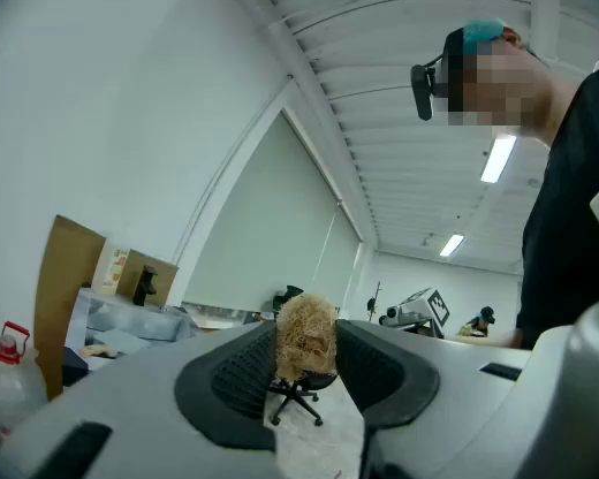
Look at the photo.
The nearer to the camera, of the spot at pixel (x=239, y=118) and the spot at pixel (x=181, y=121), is the spot at pixel (x=181, y=121).
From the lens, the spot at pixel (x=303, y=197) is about 2.0 m away.
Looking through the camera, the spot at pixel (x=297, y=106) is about 1.5 m away.
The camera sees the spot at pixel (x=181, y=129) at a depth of 0.7 m.
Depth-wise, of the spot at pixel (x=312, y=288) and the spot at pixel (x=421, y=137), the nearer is the spot at pixel (x=421, y=137).
